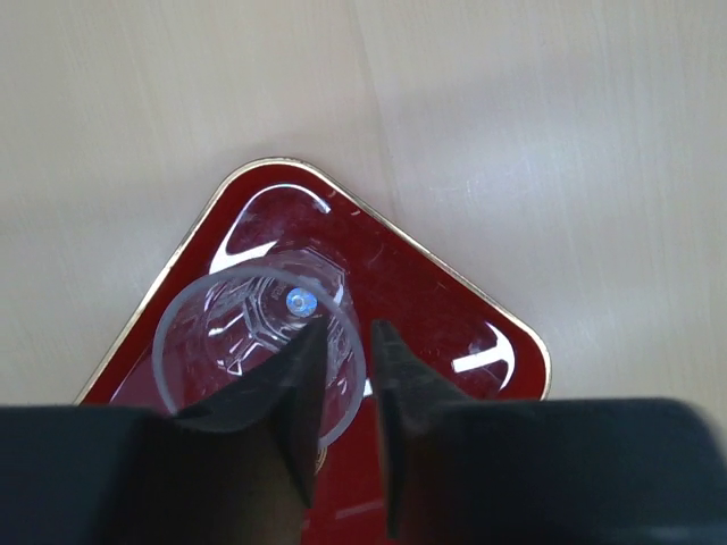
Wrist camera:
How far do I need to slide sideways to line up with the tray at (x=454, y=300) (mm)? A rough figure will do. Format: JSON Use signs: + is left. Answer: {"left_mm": -44}
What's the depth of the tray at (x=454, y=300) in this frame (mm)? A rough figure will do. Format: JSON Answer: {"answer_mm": 192}
